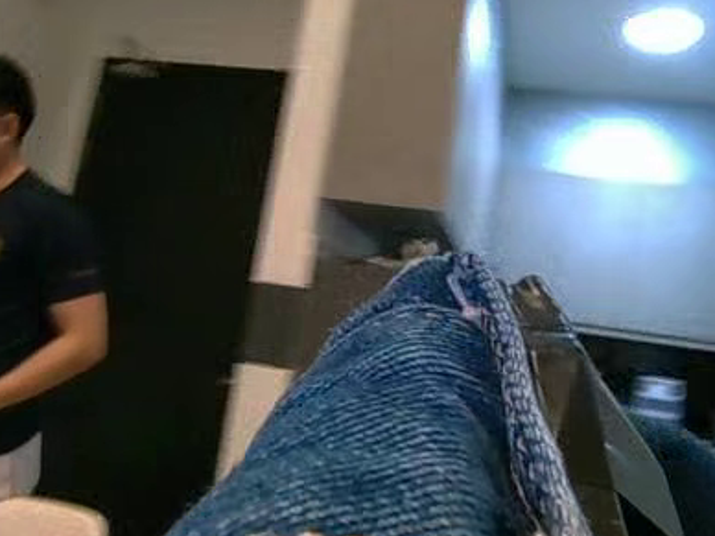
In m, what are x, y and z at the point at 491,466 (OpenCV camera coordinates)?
(0.011, 0.017, 0.065)

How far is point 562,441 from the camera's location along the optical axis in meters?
0.073

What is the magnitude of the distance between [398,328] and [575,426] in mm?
21

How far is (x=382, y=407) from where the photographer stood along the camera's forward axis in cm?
6.8

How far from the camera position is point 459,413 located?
68mm

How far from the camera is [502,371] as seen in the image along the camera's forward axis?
74 millimetres

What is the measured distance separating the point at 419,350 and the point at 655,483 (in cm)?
2.7

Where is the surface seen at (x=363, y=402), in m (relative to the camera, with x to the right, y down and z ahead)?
(0.001, 0.012, 0.069)

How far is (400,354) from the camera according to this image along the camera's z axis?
0.075 m

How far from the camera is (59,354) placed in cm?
135.6

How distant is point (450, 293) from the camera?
0.090 metres

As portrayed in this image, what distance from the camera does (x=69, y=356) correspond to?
4.467 feet
